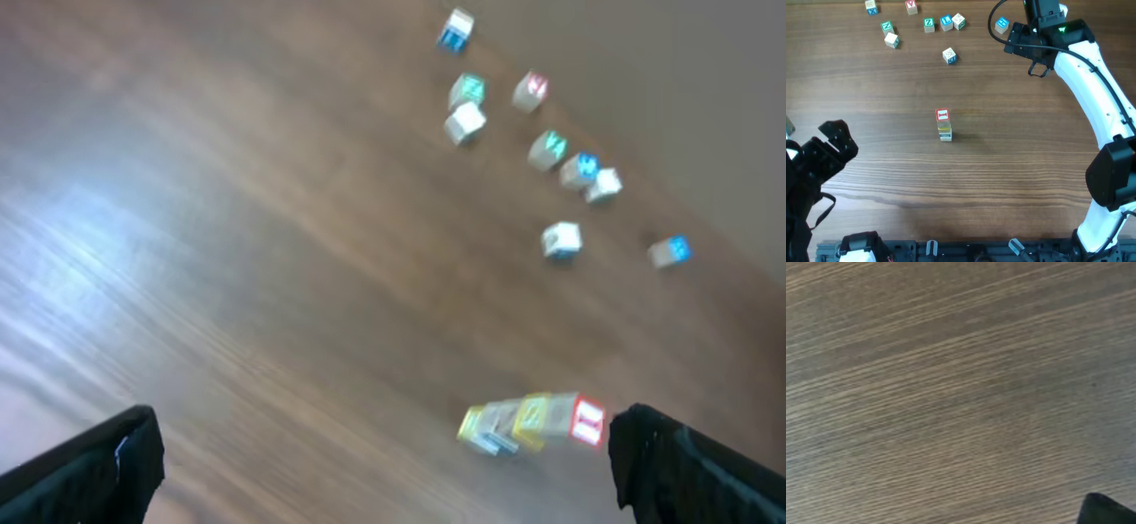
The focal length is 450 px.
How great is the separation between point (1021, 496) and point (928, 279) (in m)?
0.135

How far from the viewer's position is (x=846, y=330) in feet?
0.859

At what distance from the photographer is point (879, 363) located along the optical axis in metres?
0.264

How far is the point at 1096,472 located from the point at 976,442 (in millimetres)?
66

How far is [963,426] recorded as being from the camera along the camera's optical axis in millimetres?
268

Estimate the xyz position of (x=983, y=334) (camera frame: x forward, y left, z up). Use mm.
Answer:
(270, -12, 34)

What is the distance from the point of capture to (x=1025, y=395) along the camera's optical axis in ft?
0.894

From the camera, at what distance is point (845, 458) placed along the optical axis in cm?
26.1

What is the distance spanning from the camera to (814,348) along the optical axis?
0.260 meters

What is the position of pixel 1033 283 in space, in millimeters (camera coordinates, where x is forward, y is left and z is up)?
(274, -41, 65)

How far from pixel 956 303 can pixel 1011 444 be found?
87 mm

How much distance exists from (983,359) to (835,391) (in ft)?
0.292

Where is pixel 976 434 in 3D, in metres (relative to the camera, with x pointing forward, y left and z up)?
(0.269, -0.008, -0.023)

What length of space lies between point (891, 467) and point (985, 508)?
5.7 cm

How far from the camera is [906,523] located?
0.264 meters

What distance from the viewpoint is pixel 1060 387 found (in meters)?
0.275

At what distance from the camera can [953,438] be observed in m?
0.268

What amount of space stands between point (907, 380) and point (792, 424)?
0.074 m
